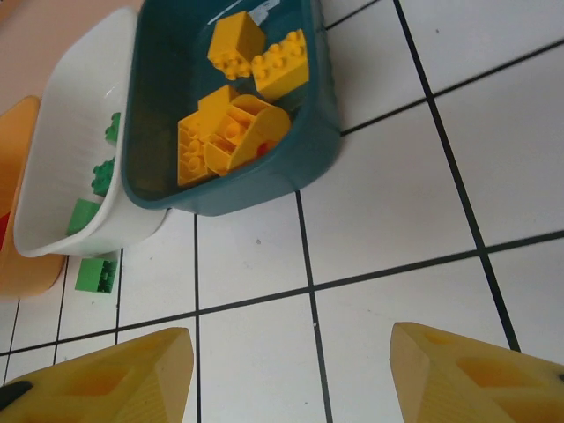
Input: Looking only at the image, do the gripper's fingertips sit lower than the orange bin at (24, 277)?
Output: Yes.
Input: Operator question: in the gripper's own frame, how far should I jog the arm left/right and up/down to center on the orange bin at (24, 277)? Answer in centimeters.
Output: It's 26.8 cm left and 14.3 cm down in the gripper's frame.
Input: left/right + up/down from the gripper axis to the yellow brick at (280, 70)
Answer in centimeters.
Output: Shift 0.4 cm left and 5.4 cm up.
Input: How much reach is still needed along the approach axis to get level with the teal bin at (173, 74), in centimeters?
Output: 28.2 cm or so.
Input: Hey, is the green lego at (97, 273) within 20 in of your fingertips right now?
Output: Yes.
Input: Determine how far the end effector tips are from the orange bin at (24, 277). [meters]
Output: 0.375 m.
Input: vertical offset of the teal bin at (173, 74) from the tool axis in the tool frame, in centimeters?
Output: The gripper's vertical error to the teal bin at (173, 74), expressed in its own frame, is 4.6 cm up.
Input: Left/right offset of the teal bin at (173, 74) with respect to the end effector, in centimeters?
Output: Approximately 10.5 cm left.
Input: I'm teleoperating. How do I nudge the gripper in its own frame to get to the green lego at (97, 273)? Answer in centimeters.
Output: In the end effector's own frame, reaching the green lego at (97, 273) takes a move of 17.8 cm left, 12.4 cm down and 20.0 cm forward.
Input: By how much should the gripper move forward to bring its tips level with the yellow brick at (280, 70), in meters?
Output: About 0.214 m along the axis.
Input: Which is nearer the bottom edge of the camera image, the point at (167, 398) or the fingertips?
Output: The point at (167, 398) is closer to the bottom edge than the fingertips.
